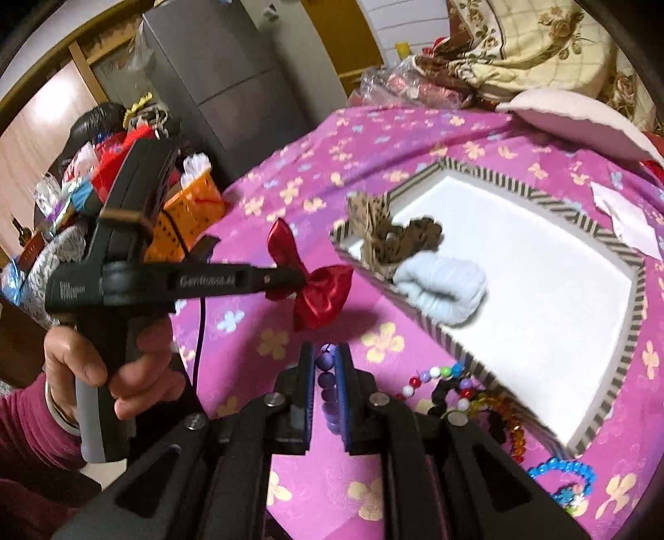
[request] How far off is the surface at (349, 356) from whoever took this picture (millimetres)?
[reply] 110 mm
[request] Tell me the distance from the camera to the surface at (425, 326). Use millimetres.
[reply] 201 mm
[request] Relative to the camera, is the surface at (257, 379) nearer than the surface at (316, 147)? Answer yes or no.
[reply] yes
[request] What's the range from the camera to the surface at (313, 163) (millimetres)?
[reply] 567 mm
